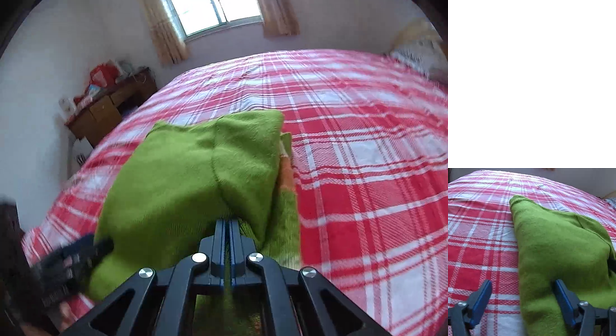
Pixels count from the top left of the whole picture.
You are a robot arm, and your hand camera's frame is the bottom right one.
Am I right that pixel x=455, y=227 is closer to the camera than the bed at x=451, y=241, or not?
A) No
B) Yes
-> A) No
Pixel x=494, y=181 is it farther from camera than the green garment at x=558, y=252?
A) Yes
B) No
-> A) Yes
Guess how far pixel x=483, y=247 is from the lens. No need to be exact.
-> 6 inches
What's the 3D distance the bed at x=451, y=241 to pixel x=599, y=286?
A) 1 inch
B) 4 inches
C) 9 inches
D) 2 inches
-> C) 9 inches
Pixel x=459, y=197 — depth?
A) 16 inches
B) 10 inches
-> B) 10 inches
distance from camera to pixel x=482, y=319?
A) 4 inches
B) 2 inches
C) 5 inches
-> A) 4 inches
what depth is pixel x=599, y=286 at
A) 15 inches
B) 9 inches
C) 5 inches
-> C) 5 inches
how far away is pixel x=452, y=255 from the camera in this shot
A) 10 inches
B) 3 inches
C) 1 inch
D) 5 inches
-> D) 5 inches
